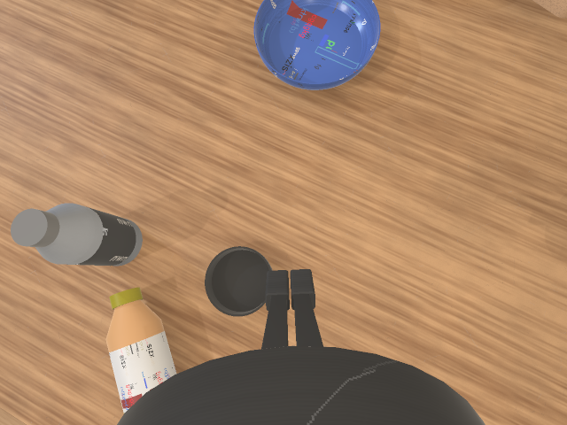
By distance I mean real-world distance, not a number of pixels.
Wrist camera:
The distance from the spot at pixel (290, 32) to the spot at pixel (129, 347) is 40.8 cm.
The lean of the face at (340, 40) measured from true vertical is 90°.
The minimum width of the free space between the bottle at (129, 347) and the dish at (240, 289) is 5.5 cm.
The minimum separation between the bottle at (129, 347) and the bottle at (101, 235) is 3.4 cm.
